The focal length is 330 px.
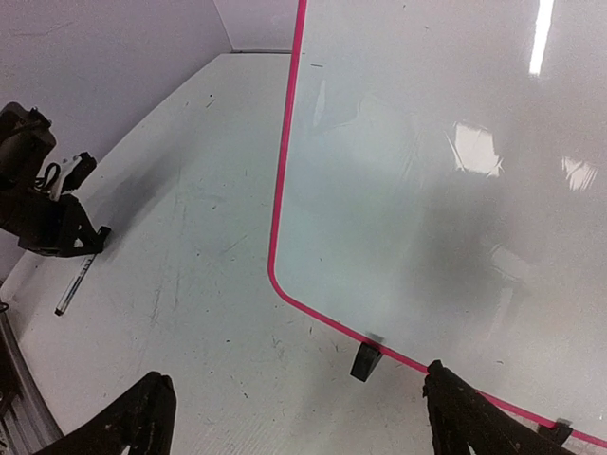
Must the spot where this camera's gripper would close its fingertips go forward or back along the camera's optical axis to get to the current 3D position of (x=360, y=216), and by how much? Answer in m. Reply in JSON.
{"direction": "forward", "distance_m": 0.106}

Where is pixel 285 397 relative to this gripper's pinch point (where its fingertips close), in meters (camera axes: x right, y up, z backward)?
(-0.011, -0.085, -0.146)

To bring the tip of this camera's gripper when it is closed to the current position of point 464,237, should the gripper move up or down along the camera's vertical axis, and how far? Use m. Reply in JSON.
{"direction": "up", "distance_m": 0.046}

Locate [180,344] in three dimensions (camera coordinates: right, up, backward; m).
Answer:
(-0.111, -0.112, -0.289)

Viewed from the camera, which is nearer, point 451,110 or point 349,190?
point 451,110

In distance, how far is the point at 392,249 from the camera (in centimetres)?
19.3

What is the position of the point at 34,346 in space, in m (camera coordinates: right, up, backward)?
(-0.359, -0.162, -0.328)

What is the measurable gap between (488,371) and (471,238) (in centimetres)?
9.2

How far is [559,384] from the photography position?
143mm

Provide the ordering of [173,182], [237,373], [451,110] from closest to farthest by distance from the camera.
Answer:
[451,110] → [237,373] → [173,182]

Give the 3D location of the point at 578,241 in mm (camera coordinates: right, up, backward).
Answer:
(146, -7, -125)

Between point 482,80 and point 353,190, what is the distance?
10.0 cm

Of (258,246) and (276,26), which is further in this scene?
(276,26)

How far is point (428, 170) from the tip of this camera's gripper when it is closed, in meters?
0.13

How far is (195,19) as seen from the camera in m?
0.62

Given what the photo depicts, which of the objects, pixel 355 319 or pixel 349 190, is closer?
pixel 349 190

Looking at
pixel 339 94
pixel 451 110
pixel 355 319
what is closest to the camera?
pixel 451 110

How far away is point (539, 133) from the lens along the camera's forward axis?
12.5cm

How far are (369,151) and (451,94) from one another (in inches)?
2.32

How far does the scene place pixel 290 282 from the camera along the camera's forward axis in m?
0.25

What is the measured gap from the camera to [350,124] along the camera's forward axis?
18.7 cm

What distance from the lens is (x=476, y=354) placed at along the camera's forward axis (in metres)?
0.18

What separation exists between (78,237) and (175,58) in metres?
0.47

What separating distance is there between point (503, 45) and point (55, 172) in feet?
1.48

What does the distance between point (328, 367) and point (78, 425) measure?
280 millimetres

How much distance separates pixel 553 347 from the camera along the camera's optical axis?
0.471 ft

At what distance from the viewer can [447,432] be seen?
0.08 meters
